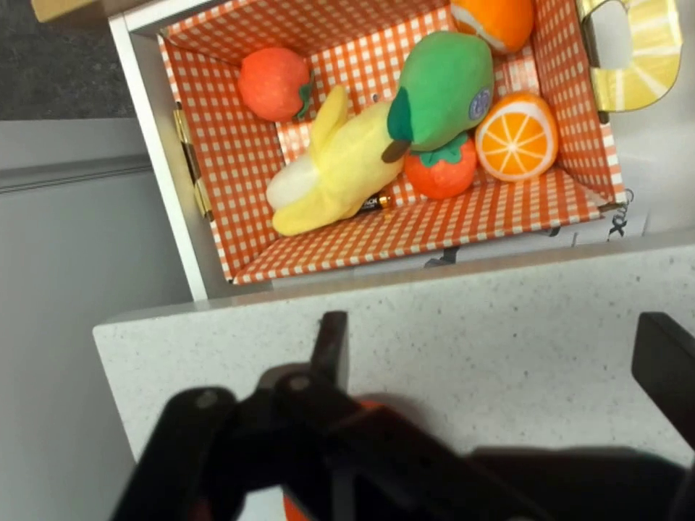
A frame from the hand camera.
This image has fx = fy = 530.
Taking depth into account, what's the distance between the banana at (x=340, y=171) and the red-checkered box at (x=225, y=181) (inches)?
3.4 inches
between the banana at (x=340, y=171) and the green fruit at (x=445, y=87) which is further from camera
the banana
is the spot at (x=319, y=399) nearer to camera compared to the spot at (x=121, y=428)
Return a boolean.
true
